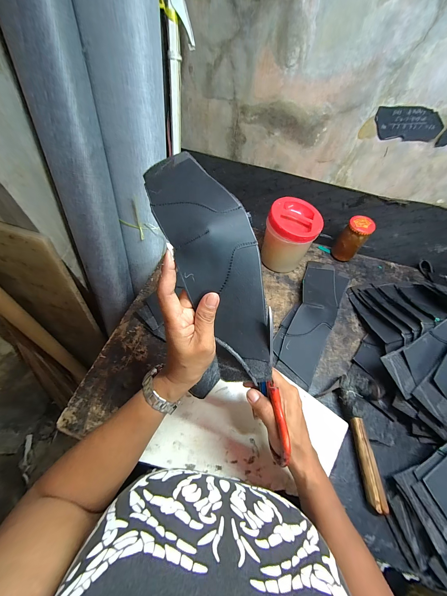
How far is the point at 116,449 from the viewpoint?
249mm

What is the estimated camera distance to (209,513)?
20.5 centimetres

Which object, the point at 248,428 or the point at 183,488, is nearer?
the point at 183,488

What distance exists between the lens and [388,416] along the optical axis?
0.407m

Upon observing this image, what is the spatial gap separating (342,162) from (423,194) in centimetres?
20.2

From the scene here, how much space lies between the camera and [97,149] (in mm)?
405

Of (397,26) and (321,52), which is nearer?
(397,26)

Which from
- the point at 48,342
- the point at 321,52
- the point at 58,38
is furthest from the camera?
the point at 48,342

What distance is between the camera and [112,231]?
509 mm

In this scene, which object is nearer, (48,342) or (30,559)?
(30,559)

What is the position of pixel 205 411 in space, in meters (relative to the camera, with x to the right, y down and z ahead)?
(-0.030, 0.194, 0.373)

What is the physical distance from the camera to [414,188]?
51.0 cm

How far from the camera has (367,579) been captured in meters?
0.239

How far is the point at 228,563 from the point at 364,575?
187 millimetres

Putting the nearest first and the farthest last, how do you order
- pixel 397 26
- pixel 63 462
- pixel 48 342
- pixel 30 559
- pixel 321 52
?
pixel 30 559 → pixel 63 462 → pixel 397 26 → pixel 321 52 → pixel 48 342

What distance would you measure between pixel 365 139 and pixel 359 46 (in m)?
0.150

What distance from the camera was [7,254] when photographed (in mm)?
510

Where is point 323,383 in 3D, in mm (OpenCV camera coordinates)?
(199, 169, 434)

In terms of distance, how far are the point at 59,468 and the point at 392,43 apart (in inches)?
30.67

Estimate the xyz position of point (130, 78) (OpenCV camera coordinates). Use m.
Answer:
(-0.146, -0.346, 0.345)

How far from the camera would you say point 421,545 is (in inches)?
12.07

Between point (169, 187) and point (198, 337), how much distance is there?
0.182 meters

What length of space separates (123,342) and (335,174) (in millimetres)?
632
